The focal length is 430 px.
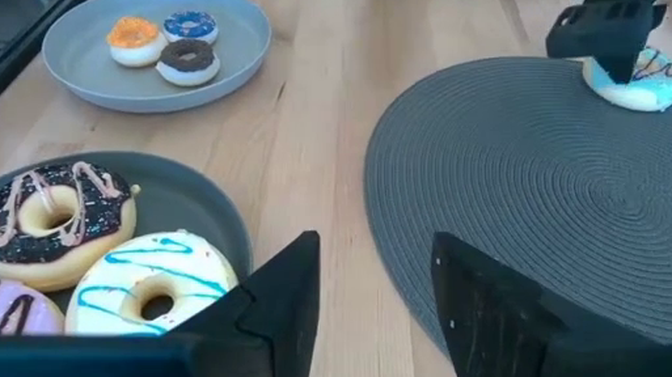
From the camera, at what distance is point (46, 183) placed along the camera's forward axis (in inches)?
9.62

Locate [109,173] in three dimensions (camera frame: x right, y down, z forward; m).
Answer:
(-0.136, -0.009, 0.254)

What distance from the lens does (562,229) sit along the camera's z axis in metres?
0.288

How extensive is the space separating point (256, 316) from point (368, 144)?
27.3 cm

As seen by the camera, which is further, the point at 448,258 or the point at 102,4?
the point at 102,4

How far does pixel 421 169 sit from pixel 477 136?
6.4cm

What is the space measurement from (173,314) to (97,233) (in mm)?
69

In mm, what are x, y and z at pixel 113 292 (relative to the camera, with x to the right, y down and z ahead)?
(-107, 50, 202)

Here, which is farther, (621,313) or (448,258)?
(621,313)

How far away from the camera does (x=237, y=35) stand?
1.358ft

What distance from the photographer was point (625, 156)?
34.0cm

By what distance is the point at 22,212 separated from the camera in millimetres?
232

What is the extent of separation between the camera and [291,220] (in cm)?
27.9

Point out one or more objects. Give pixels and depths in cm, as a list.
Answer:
- donut (641, 81): 36.5 cm

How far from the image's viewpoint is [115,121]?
0.330 meters

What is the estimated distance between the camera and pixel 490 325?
76 mm

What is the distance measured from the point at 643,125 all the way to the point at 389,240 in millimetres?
265

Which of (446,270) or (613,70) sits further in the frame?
(613,70)
